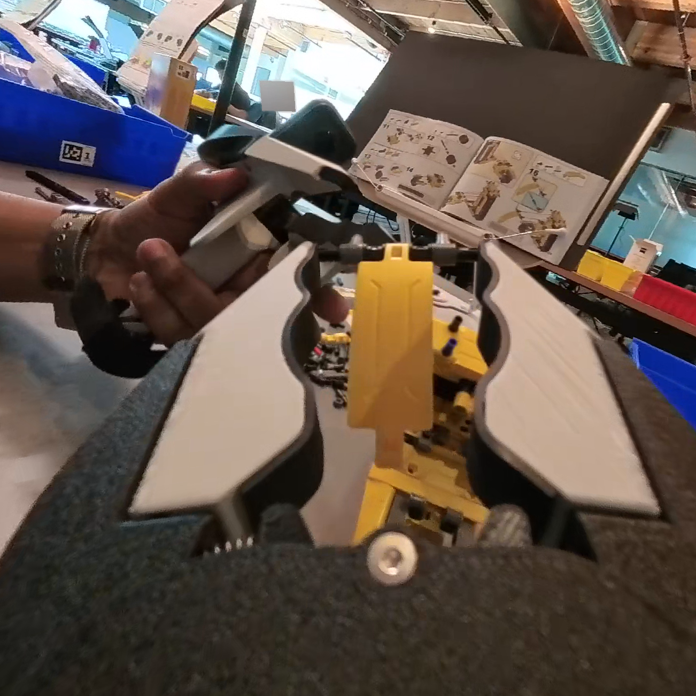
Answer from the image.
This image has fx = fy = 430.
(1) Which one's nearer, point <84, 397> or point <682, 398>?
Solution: Point <84, 397>
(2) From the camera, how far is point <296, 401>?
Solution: 8.2 centimeters
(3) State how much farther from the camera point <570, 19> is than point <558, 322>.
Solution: 348.6 centimeters
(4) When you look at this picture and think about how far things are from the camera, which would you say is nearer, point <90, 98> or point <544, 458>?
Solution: Point <544, 458>
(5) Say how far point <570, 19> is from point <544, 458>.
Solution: 526.5 centimeters
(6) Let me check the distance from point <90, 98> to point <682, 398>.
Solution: 86.1 centimeters
